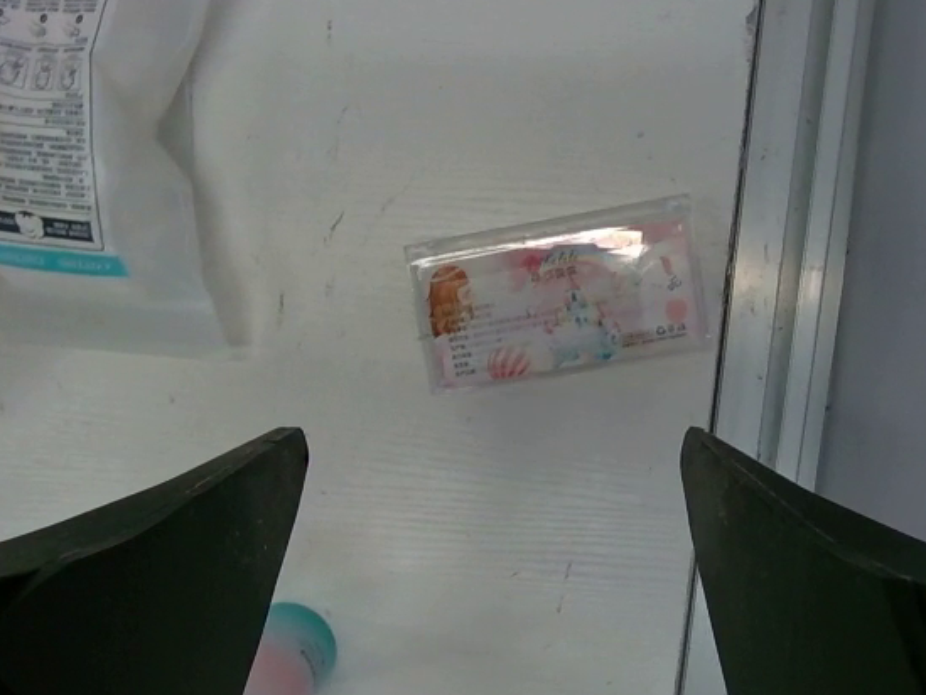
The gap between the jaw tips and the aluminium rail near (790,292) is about 18.8 cm.
